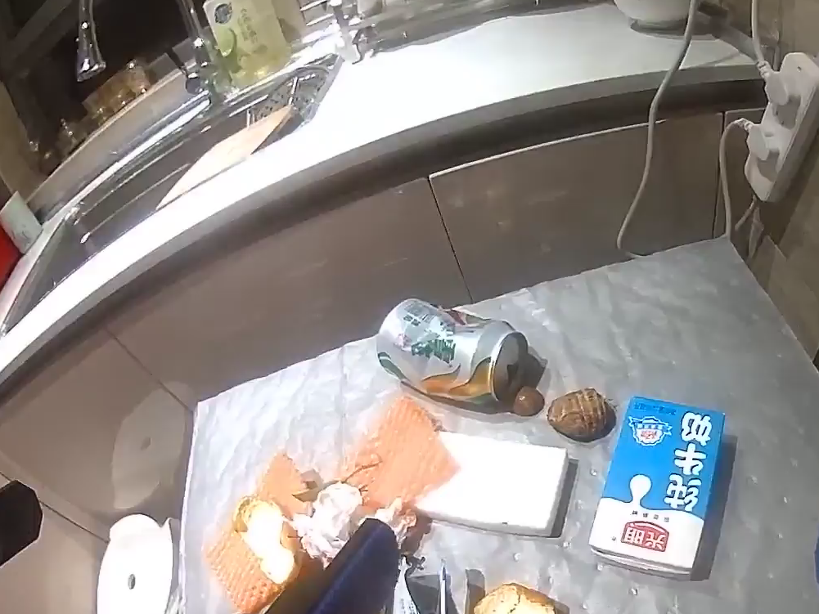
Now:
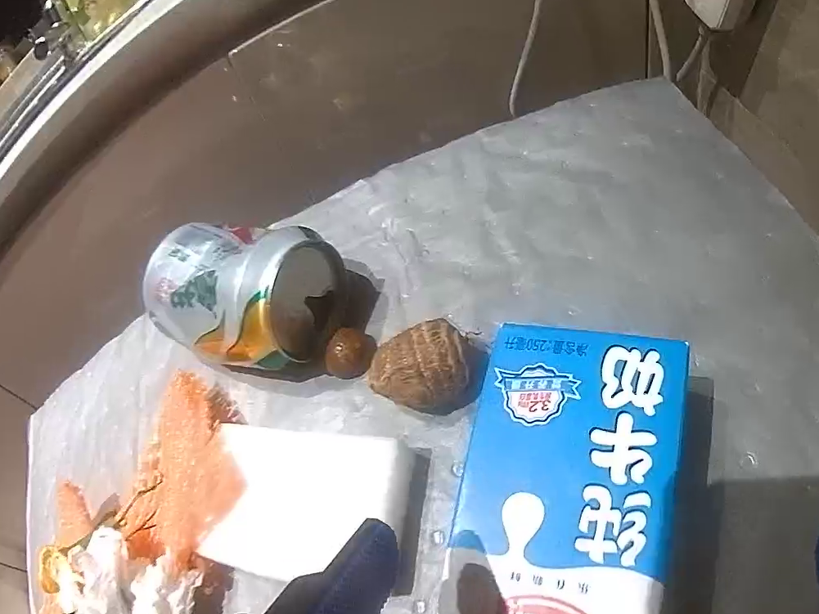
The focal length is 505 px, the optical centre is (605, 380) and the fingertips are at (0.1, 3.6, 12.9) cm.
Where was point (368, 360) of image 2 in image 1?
[540, 406]
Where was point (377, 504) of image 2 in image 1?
[554, 482]
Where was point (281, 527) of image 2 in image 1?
[487, 493]
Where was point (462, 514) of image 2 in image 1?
[611, 484]
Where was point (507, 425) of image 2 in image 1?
[634, 444]
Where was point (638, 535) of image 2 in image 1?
[694, 498]
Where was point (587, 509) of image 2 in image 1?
[671, 484]
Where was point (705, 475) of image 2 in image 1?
[728, 483]
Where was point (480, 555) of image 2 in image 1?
[618, 502]
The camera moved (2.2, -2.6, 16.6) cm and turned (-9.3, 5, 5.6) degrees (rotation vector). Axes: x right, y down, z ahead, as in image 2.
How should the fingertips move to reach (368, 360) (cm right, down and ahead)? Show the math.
Match in image 1: (540, 406)
Lens distortion: too large to triangulate
Estimated depth ≈ 20.6 cm
Right of the camera ≈ -10.5 cm
Down from the camera ≈ -0.9 cm
From the fingertips = (right, down, depth) − fingertips = (-10.5, -0.9, 20.6) − (0.1, 3.6, 12.9) = (-10.6, -4.5, 7.7) cm
Between the fingers? no
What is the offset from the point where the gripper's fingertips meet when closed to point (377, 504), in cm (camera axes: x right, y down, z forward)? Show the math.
Match in image 1: (554, 482)
Lens distortion: too large to triangulate
Estimated depth ≈ 16.1 cm
Right of the camera ≈ -8.0 cm
Down from the camera ≈ 4.4 cm
From the fingertips = (right, down, depth) − fingertips = (-8.0, 4.4, 16.1) − (0.1, 3.6, 12.9) = (-8.1, 0.8, 3.2) cm
Between the fingers? no
